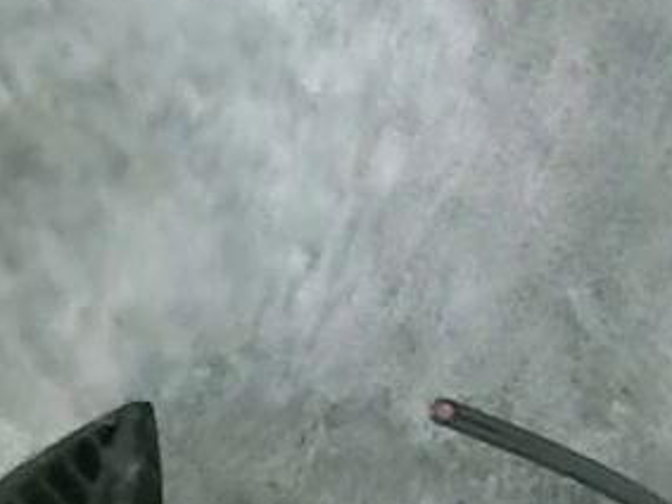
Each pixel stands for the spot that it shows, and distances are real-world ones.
Distance from the point at <119, 205> to the point at <599, 257>? Roughly is fine. Tell me briefly.
The distance is about 0.07 m.
From where this photo was taken, how far away is the point at <461, 89>? Roughly is fine. Tell me briefly.
About 0.15 m from the camera.
From the camera's point of view, is the point at <654, 255> or the point at <119, 205> farther away? Tell me briefly.
The point at <654, 255> is the farther one.
What's the camera depth reading for the point at <599, 257>? Roughly is fine. Tell me briefly.
Roughly 0.15 m from the viewpoint.
